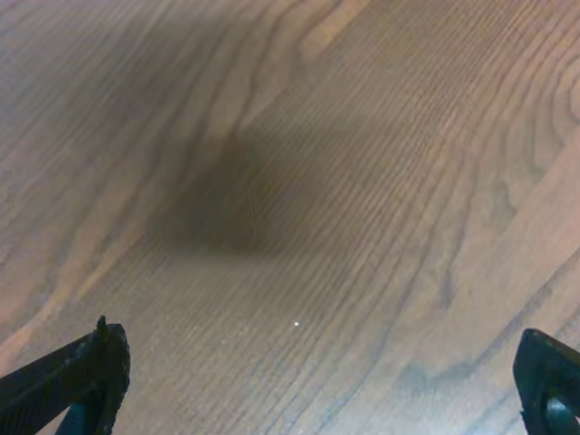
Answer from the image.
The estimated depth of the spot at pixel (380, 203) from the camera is 0.26 m.
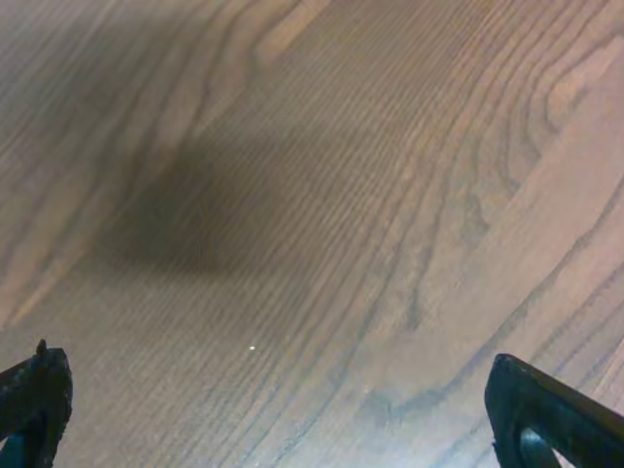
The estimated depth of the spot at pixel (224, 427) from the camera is 0.23 m.
